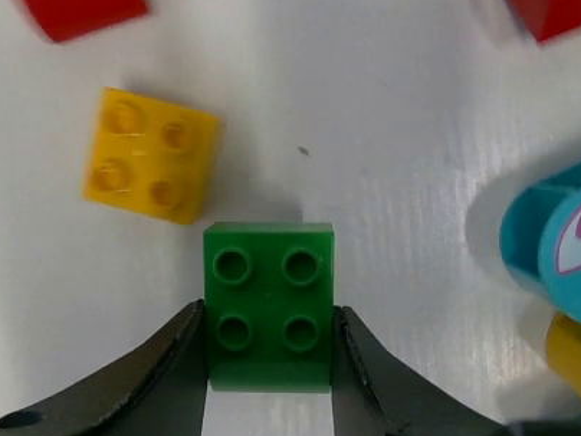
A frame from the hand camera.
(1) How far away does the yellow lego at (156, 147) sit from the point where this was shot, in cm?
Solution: approx. 15.3 centimeters
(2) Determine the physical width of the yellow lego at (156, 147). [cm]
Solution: approx. 3.2 centimeters
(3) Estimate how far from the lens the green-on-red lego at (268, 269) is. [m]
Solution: approx. 0.135 meters
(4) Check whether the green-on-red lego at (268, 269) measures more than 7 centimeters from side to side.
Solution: no
